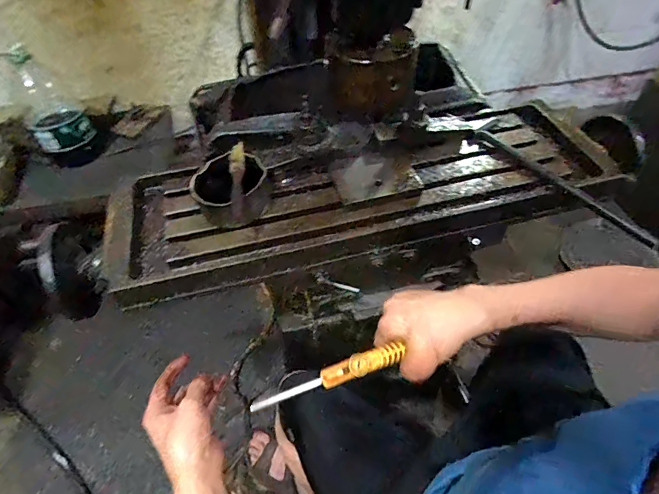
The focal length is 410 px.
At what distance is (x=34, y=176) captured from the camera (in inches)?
52.21

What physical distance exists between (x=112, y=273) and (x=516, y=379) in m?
0.644

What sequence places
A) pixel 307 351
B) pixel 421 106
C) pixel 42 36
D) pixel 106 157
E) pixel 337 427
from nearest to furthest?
pixel 337 427, pixel 421 106, pixel 307 351, pixel 106 157, pixel 42 36

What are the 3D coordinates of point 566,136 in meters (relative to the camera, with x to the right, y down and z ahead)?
(0.436, -0.204, 0.746)

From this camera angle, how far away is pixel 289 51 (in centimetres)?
84.3

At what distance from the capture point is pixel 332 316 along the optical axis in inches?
28.74

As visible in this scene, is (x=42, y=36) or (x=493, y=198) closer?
(x=493, y=198)

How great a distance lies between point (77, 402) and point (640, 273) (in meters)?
1.514

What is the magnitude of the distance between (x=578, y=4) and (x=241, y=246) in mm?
1883

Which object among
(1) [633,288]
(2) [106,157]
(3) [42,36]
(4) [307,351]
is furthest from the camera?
(3) [42,36]

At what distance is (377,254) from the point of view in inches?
25.13

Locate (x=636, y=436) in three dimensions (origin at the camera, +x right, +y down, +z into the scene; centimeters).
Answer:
(17.3, 10.7, 22.9)

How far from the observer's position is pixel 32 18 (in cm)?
144.4

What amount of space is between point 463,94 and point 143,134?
117.1 centimetres

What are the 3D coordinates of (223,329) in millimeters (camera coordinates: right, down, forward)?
(-376, 296, 1446)

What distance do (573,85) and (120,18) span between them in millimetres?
2214

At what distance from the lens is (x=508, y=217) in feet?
2.172

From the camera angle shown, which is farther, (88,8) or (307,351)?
(88,8)

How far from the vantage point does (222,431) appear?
1029mm

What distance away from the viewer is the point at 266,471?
98.6 centimetres

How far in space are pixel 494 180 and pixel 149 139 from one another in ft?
4.226

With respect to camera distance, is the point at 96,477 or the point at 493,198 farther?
the point at 96,477

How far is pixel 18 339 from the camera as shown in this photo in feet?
4.650
